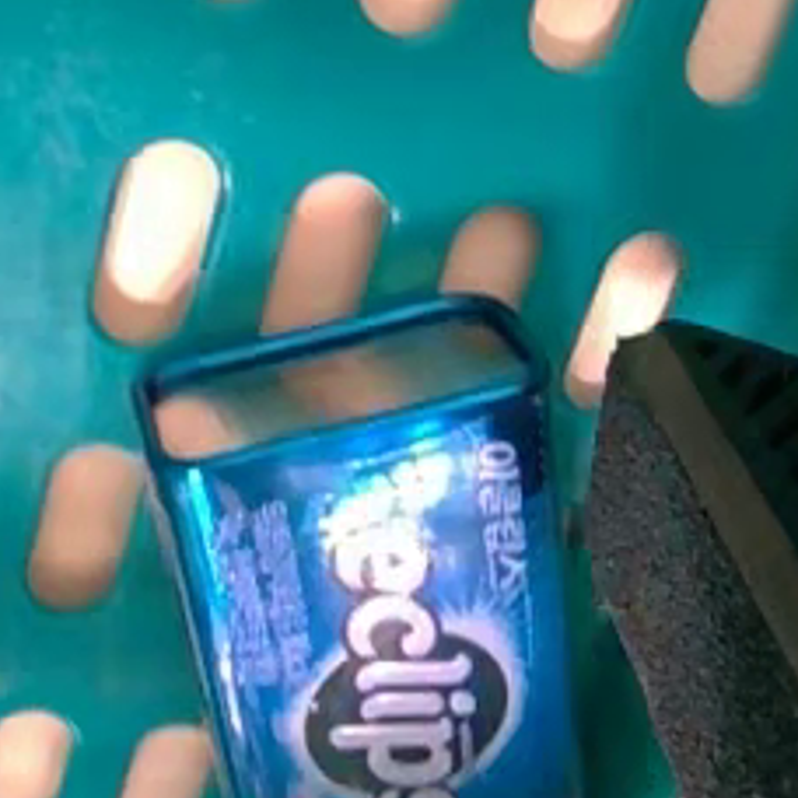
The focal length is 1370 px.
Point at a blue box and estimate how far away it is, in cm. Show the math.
Location: (351, 470)
Edge pixels: (211, 697), (562, 614)
Size in pixels = √((562 − 211)² + (697 − 614)²) = 361 px
Actual size ≈ 3.7 cm
Depth = focal length × actual size / size in pixels = 1370 × 3.7 / 361 = 14.0 cm
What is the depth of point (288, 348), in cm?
14.1
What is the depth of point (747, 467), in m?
0.10
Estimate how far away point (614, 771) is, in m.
0.16
